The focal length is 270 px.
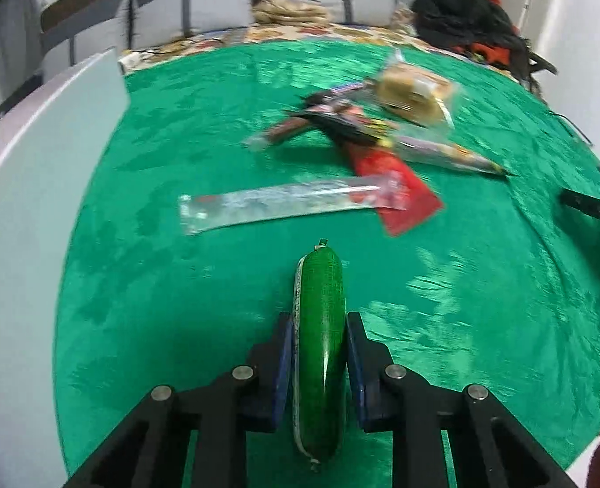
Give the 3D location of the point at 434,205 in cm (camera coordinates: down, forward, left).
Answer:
(-2.7, 17.0, -9.2)

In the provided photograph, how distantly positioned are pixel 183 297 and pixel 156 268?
3.1cm

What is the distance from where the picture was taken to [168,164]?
21.8 cm

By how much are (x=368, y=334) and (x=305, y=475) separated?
8.2cm

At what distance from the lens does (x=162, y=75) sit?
1.218 feet

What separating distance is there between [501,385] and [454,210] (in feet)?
0.439

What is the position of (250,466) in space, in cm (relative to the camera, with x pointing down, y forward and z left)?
(10.6, 9.6, 2.6)

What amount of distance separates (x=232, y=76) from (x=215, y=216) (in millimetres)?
281

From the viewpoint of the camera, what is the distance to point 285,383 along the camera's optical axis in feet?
0.265

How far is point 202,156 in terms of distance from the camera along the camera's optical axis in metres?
0.222

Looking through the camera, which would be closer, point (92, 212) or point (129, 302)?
point (129, 302)

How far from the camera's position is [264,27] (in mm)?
849

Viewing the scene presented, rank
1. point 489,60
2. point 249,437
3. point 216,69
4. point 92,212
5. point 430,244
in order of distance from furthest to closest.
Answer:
1. point 489,60
2. point 216,69
3. point 92,212
4. point 430,244
5. point 249,437

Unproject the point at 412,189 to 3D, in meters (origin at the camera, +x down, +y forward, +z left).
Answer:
(-0.039, 0.177, -0.079)

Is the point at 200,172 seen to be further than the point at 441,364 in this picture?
Yes

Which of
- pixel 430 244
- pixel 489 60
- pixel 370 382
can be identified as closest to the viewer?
pixel 370 382

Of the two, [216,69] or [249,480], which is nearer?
[249,480]

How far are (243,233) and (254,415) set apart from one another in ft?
0.406

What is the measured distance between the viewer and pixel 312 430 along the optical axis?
0.084 metres

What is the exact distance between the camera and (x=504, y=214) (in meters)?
0.186

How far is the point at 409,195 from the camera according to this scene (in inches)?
6.96

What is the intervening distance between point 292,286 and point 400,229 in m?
0.082

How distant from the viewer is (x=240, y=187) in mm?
198
